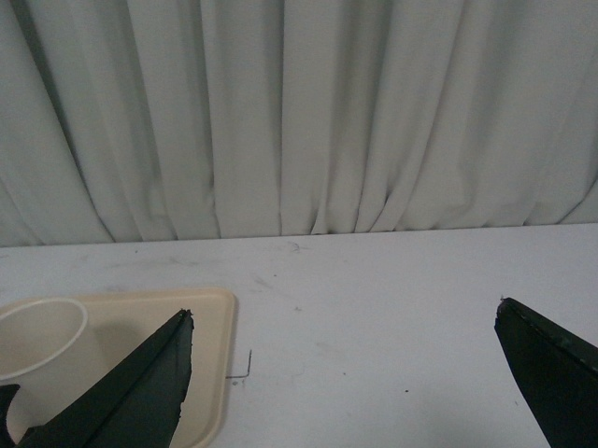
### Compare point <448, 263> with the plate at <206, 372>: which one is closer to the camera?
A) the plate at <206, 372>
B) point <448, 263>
A) the plate at <206, 372>

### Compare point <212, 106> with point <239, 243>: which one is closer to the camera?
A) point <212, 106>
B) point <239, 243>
A) point <212, 106>

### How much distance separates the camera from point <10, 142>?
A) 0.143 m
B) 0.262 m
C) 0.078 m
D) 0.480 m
D) 0.480 m

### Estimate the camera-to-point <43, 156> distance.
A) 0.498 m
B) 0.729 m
A) 0.498 m

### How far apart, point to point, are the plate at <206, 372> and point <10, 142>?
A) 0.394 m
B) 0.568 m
A) 0.394 m

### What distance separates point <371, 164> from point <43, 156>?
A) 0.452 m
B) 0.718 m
A) 0.452 m

